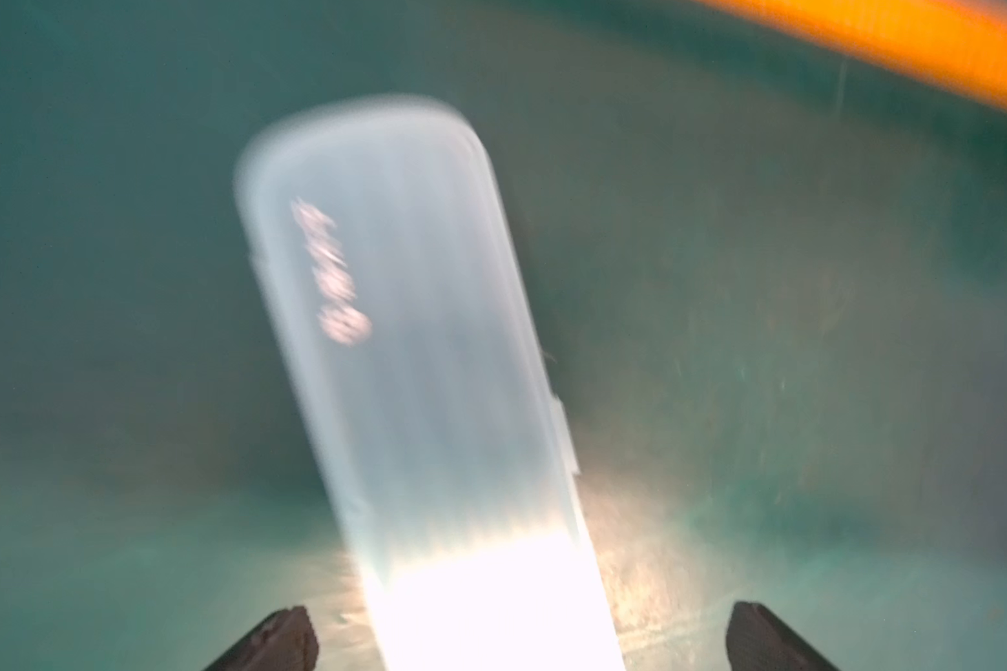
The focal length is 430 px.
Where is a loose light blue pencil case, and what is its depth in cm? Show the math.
Position in the image: (404, 350)
Edges: (317, 460), (552, 392)
Size in the image = sqrt((552 - 317)^2 + (460 - 392)^2) = 245 px
True size: about 8.3 cm
Depth = focal length * true size / size in the image = 430 * 8.3 / 245 = 14.6 cm
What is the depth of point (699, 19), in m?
0.16
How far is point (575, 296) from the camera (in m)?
0.16
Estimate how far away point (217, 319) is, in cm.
13.8
